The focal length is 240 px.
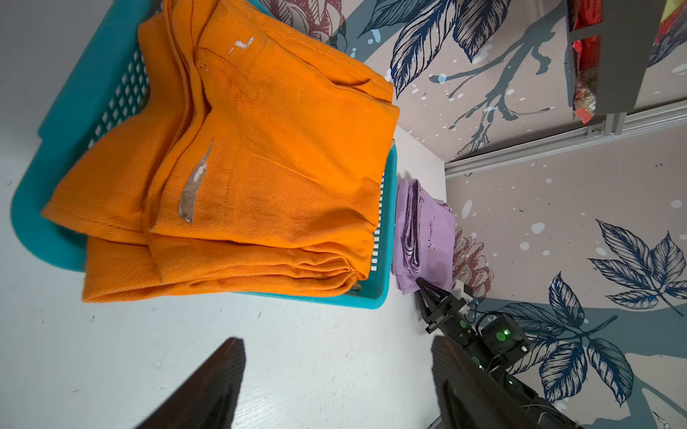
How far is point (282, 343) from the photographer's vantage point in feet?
1.096

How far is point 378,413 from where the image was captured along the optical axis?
1.490 feet

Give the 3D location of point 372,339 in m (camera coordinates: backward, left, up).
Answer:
(-0.469, -0.063, -0.237)

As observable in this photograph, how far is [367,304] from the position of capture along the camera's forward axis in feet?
1.009

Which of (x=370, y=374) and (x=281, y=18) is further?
(x=370, y=374)

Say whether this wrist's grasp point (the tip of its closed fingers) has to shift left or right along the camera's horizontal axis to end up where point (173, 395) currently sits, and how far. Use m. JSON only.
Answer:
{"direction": "left", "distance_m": 0.045}

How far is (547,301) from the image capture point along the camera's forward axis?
26.55 inches

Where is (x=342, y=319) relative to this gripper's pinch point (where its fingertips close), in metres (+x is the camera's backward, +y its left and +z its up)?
(-0.325, -0.004, -0.129)

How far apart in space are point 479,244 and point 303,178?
2.489 feet

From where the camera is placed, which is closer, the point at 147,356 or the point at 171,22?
the point at 171,22

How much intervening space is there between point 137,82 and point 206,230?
0.392ft

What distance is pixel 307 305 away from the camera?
1.218 feet

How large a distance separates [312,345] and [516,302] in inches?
26.61

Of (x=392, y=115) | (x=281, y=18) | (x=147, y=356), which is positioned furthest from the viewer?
(x=281, y=18)

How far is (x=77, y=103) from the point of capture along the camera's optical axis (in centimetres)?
14.7

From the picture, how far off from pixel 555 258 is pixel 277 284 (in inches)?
31.96

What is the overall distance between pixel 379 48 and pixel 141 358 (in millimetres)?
549

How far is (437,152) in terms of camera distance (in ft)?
2.781

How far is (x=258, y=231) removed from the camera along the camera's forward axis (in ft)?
0.672

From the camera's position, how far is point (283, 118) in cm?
24.8

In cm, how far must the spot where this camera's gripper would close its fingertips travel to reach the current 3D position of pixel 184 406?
5.3

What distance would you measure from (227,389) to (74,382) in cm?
22.9

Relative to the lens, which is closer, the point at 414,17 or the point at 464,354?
the point at 464,354

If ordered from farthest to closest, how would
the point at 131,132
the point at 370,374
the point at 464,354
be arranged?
the point at 370,374 > the point at 131,132 > the point at 464,354

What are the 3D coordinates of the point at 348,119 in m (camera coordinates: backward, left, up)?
(-0.291, -0.010, 0.103)

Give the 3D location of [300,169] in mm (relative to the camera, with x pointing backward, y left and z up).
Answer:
(-273, 45, 43)

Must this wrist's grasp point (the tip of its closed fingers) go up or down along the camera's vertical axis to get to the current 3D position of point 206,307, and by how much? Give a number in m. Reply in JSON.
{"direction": "down", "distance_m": 0.053}
